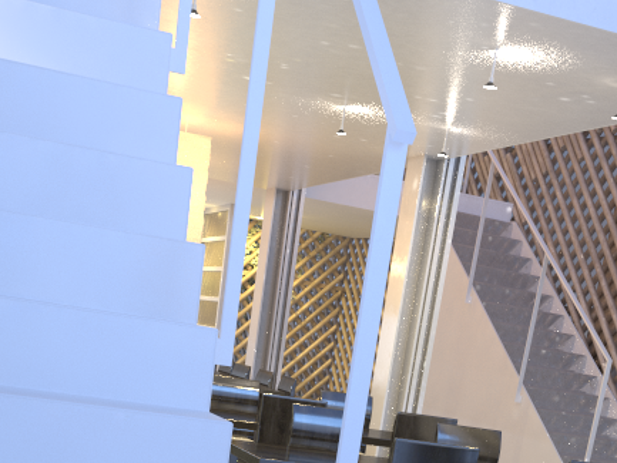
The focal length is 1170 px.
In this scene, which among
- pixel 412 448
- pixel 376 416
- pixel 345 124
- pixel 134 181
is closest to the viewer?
pixel 134 181

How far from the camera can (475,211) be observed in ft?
22.5

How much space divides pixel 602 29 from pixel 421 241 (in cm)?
201

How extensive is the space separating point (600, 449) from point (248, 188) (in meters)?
4.35

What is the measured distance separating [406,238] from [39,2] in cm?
291

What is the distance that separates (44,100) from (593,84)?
1.79 metres

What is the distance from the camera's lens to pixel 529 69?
10.3 ft

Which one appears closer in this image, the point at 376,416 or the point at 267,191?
the point at 376,416

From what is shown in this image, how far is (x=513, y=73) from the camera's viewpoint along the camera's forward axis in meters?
3.19

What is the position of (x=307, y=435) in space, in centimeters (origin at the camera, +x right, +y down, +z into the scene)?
(0, 48, 310)

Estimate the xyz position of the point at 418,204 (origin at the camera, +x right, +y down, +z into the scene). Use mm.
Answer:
(388, -80, 4588)

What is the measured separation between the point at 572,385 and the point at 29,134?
452 cm

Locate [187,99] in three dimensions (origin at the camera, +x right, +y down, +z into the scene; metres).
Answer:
(-0.39, -0.38, 4.28)

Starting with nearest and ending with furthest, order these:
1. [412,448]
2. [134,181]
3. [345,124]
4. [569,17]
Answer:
[134,181] < [412,448] < [569,17] < [345,124]

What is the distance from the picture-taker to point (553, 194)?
22.1ft

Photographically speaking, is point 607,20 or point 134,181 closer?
point 134,181

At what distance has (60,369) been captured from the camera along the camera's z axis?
4.45 feet

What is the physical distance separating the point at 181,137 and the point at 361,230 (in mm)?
3502

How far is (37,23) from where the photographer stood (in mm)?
1810

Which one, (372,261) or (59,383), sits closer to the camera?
(372,261)

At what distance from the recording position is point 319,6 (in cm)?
289

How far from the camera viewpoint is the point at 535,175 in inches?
269

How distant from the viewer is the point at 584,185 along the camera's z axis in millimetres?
6406
